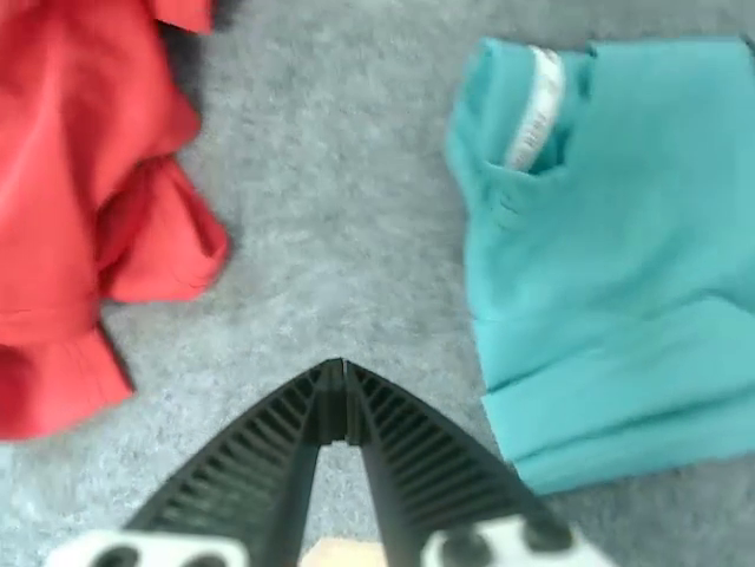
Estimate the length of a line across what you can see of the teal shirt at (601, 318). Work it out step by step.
True size ~ 18.4 cm
Edges: (600, 44), (602, 480)
Size in pixels = sqrt((602 - 600)**2 + (480 - 44)**2) = 436 px
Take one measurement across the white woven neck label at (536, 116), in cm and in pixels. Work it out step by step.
True size ~ 4.7 cm
Edges: (523, 170), (552, 51)
Size in pixels = sqrt((552 - 523)**2 + (170 - 51)**2) = 122 px
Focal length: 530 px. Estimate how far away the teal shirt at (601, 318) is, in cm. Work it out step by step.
Distance from the camera = focal length * true size / size in pixels = 530 * 18.4 / 436 = 22.4 cm
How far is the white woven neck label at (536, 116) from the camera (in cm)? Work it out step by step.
Distance from the camera = focal length * true size / size in pixels = 530 * 4.7 / 122 = 20.4 cm
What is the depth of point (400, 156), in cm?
24.0
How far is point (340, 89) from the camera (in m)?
0.238
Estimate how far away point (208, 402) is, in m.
0.258
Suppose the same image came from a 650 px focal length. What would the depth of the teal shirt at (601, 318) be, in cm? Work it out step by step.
Distance from the camera = focal length * true size / size in pixels = 650 * 18.4 / 436 = 27.4 cm
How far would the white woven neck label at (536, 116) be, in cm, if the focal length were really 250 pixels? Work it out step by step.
Distance from the camera = focal length * true size / size in pixels = 250 * 4.7 / 122 = 9.6 cm
